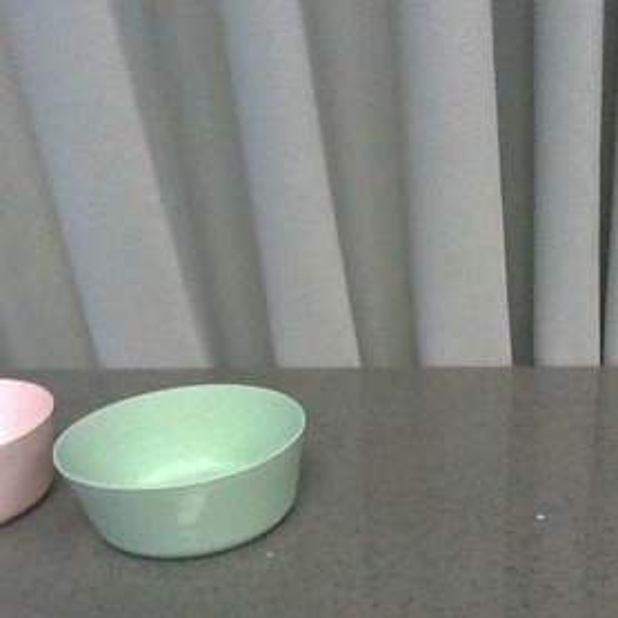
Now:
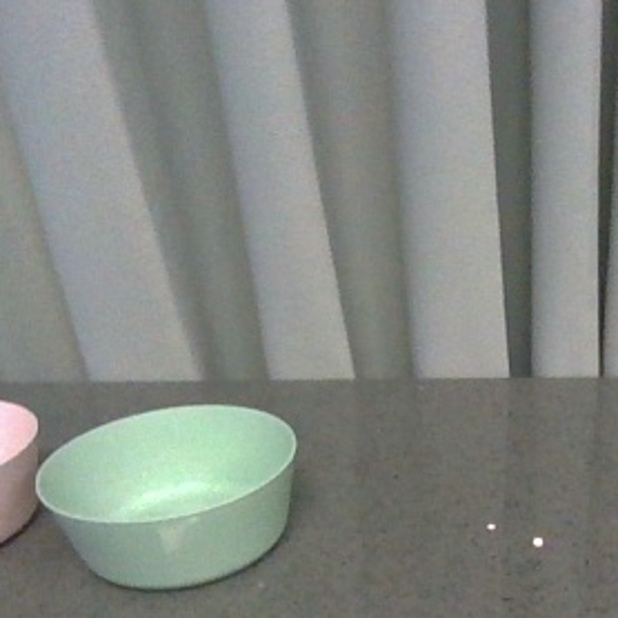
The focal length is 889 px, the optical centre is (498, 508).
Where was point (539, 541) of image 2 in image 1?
[541, 516]
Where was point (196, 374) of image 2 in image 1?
[205, 362]
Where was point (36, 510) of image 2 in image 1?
[52, 483]
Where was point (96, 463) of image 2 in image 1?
[112, 436]
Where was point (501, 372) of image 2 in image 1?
[503, 360]
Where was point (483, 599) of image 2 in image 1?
[486, 568]
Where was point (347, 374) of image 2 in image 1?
[353, 362]
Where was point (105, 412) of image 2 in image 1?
[118, 393]
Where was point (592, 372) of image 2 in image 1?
[593, 360]
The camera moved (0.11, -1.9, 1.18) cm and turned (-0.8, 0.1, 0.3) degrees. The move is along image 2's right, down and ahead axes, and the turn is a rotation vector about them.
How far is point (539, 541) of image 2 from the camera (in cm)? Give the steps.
Same point in image 1: (541, 516)
Lens distortion: small
Corrected for the turn = (541, 516) rotated by (0.8, -0.1, -0.3) degrees = (539, 503)
Parallax in y = 503 - 541 = -38 px
Pixels from centre = 503 - 508 = -5 px
Depth = (focal length × move down - pixels from centre × move ahead) / parallax = (889 × (-1.9) - (-5) × 1.18) / (-38) = (-1689.1 - (-5.9)) / (-38) = -1683.2 / (-38) = 44.3 cm
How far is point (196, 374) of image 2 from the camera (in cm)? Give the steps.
Same point in image 1: (205, 362)
Lens distortion: small
Corrected for the turn = (205, 362) rotated by (0.8, -0.1, -0.3) degrees = (202, 351)
Parallax in y = 351 - 374 = -23 px
Pixels from centre = 351 - 508 = -157 px
Depth = (focal length × move down - pixels from centre × move ahead) / parallax = (889 × (-1.9) - (-157) × 1.18) / (-23) = (-1689.1 - (-185.26)) / (-23) = -1503.84 / (-23) = 65.4 cm
